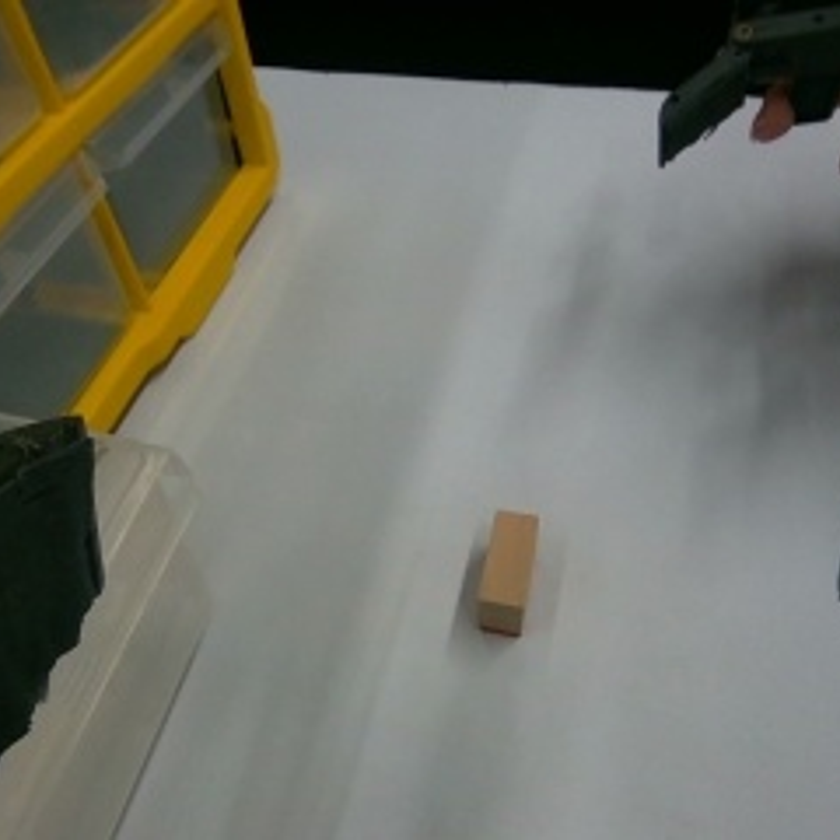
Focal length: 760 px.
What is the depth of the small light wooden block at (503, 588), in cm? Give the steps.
Real size: about 4.1 cm
Edges: (495, 633), (519, 513)
Size in pixels = sqrt((519 - 495)^2 + (633 - 513)^2) = 122 px
Depth = focal length * real size / size in pixels = 760 * 4.1 / 122 = 25.5 cm
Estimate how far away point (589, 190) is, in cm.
41.8
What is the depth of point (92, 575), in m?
0.09
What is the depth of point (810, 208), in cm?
39.5
